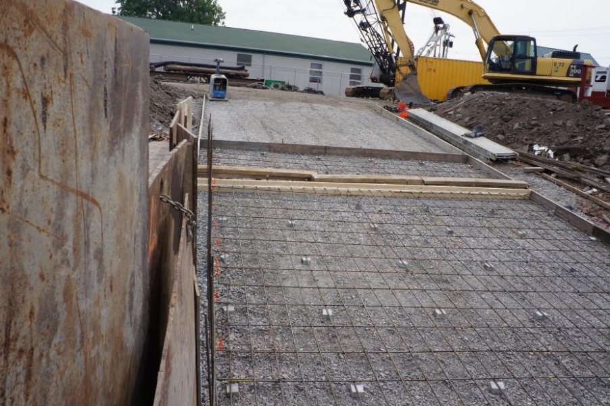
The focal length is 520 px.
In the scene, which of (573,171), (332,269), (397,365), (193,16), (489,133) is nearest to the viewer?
(397,365)

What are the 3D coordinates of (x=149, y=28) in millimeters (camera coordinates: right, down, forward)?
(-8461, -9489, 28359)

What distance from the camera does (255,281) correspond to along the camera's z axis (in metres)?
4.17

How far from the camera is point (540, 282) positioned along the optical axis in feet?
15.1

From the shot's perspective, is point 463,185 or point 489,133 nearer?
point 463,185

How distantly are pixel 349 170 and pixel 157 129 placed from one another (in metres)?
3.39

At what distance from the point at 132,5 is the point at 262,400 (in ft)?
148

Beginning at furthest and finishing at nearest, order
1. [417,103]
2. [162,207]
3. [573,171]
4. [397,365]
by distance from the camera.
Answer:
[417,103], [573,171], [397,365], [162,207]

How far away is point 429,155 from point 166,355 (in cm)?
793

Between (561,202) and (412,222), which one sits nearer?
(412,222)

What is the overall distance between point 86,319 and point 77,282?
0.13 m

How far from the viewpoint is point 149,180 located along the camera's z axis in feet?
6.75

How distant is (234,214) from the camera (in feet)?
17.7

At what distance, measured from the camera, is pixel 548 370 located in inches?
133

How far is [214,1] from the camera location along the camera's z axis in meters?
43.8

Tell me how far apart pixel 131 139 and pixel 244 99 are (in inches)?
483

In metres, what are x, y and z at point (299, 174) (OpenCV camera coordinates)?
(-0.07, -0.37, 6.80)

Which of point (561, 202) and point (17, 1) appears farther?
point (561, 202)

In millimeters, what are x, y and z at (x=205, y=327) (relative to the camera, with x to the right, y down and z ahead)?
(-582, 733, 3068)

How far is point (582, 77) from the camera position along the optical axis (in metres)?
14.8

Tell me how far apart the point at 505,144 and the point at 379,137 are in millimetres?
2673

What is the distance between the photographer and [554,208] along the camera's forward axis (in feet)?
20.8

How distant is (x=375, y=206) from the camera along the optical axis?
6.07 m
